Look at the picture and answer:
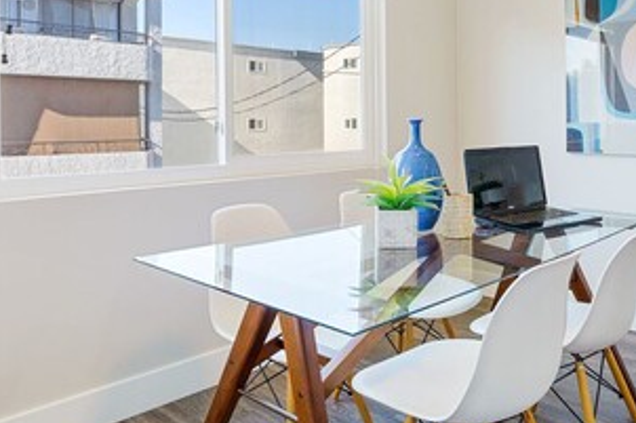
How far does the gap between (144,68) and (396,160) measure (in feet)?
3.86

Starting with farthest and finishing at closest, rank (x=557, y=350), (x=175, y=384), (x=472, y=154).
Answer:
(x=175, y=384)
(x=472, y=154)
(x=557, y=350)

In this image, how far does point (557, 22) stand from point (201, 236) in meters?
2.21

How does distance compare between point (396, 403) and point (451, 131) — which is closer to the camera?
point (396, 403)

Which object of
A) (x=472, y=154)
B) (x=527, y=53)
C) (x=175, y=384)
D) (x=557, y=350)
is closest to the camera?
(x=557, y=350)

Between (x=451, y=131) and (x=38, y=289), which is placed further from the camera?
(x=451, y=131)

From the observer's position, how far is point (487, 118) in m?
3.71

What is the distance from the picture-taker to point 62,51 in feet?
7.88

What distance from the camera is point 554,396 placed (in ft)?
8.28

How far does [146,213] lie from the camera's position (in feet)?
8.48

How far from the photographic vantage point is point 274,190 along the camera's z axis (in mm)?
2984

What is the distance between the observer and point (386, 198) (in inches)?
76.4

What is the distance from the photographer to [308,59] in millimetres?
3202

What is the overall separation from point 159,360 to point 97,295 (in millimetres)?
396

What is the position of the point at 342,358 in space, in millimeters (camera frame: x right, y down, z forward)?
(76, 378, 1714)

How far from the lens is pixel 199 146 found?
9.23 feet

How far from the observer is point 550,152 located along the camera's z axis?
3.39 meters

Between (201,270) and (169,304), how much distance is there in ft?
3.34

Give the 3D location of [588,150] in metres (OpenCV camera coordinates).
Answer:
(1.48, -0.33, 3.20)

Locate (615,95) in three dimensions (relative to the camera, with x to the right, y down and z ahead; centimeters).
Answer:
(157, -60, 302)

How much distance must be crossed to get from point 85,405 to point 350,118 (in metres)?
1.79

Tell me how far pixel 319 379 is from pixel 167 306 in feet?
4.19

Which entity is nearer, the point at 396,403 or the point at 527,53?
the point at 396,403
